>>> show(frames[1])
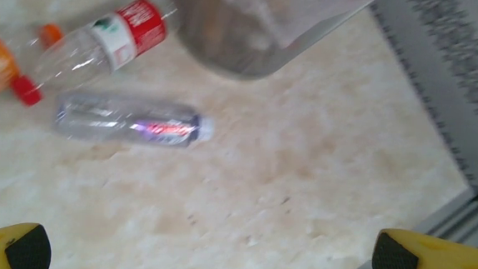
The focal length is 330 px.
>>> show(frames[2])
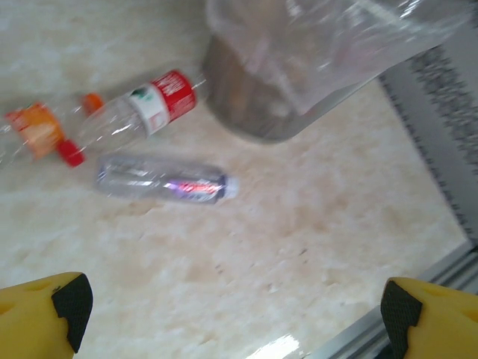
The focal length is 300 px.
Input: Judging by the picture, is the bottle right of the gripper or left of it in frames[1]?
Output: left
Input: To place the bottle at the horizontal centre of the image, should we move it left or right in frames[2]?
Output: right
